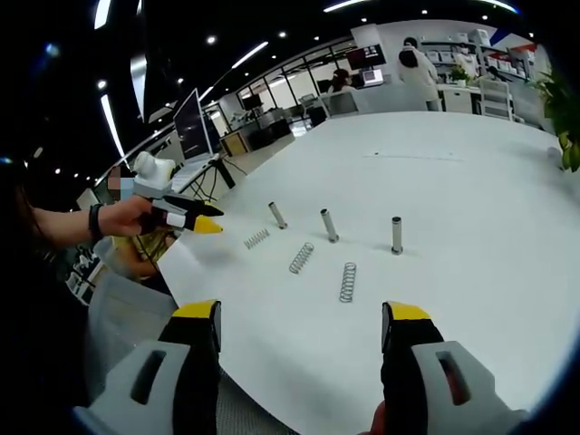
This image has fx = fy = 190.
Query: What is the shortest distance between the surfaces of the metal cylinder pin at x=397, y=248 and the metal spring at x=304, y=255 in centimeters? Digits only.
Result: 12.5
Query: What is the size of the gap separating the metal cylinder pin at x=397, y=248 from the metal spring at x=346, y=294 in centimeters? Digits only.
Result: 5.5
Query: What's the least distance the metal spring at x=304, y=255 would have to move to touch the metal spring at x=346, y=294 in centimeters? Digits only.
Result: 6.5
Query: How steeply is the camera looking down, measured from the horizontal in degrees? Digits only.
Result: 33
